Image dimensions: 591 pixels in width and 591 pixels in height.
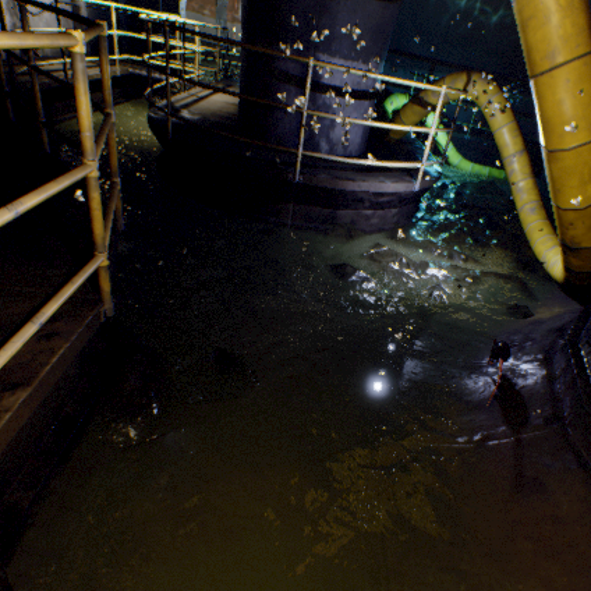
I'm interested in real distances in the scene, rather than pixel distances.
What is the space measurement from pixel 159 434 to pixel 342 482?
4.10 ft

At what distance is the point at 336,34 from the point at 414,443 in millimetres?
5677

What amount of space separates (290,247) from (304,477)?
3.62m

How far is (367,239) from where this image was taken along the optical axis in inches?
259

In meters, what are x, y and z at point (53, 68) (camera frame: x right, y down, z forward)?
(-4.63, -4.32, 9.98)

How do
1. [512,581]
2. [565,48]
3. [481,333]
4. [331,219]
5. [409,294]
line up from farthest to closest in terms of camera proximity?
[331,219]
[409,294]
[481,333]
[565,48]
[512,581]

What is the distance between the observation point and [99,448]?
9.13 ft

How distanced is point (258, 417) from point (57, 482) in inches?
52.0

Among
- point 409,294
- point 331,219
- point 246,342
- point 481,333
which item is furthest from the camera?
point 331,219

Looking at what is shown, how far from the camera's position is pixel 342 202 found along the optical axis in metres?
6.29

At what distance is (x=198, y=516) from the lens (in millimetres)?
2555

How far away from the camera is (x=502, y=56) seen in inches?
540

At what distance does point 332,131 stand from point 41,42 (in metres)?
5.72

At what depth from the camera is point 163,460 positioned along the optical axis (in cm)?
290

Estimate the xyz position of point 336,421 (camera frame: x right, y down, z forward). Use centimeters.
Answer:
(33, 100, 339)

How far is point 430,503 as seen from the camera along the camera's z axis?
8.55 feet

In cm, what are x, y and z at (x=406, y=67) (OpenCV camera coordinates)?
(344, -678, 1412)

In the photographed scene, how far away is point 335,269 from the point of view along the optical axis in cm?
534

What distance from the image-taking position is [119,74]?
11538 millimetres

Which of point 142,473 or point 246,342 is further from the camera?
point 246,342

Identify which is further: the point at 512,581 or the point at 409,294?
the point at 409,294

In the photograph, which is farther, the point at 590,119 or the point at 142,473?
the point at 590,119

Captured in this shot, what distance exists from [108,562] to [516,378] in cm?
322
